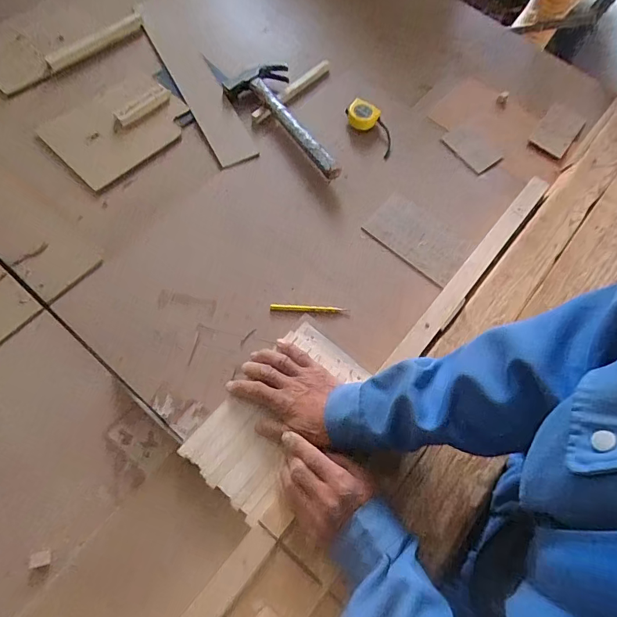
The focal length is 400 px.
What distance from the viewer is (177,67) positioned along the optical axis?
767 mm

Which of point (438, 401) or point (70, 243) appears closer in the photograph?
point (438, 401)

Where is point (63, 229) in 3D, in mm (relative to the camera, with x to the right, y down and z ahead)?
(-384, -123, 631)

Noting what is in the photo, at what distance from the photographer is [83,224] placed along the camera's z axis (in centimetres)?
63.7

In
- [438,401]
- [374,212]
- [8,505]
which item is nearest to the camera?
[438,401]

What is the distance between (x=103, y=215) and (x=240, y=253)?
225mm

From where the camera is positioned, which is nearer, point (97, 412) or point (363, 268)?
point (97, 412)

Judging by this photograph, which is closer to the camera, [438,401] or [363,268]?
[438,401]

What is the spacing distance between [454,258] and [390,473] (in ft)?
1.173

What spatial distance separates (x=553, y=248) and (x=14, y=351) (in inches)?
32.99

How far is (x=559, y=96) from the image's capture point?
2.740ft

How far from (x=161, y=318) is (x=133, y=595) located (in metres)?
0.344

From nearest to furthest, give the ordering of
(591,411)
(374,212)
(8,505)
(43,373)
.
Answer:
(591,411) → (8,505) → (43,373) → (374,212)

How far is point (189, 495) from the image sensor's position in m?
0.506

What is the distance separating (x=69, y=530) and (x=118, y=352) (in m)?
0.226

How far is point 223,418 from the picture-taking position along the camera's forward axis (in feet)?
1.726

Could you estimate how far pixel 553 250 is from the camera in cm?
66.5

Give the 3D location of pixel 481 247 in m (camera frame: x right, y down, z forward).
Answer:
(0.273, -0.097, 0.637)

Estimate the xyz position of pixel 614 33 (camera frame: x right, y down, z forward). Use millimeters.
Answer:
(1397, -1256, 1842)

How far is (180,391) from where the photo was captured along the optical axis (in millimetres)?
567

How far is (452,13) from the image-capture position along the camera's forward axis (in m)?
0.889

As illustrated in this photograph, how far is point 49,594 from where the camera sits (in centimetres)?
47.2

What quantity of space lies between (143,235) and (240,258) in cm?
15.6
